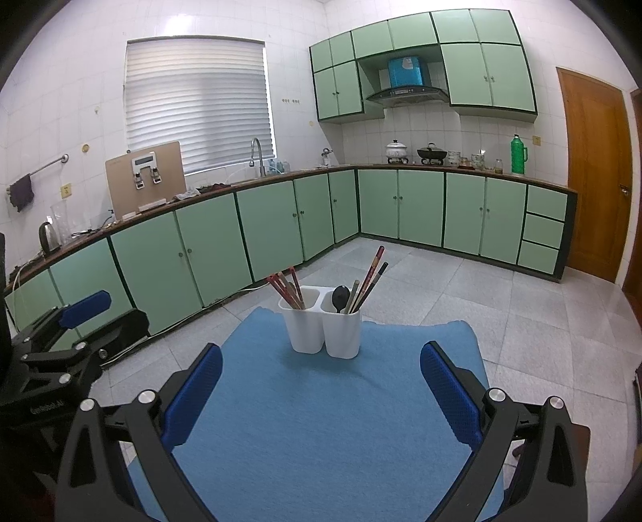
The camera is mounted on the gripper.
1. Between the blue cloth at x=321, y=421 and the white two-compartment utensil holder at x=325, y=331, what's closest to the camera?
The blue cloth
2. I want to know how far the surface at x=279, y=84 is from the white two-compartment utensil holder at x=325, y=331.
Roughly 104.5 in
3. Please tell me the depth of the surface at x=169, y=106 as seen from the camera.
Roughly 53.6 in
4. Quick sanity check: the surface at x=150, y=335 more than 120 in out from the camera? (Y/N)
N
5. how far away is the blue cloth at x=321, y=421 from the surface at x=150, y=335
Roughly 56.1 in
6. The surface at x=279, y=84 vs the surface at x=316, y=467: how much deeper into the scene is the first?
Roughly 68.9 in
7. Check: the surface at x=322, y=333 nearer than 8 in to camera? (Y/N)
N
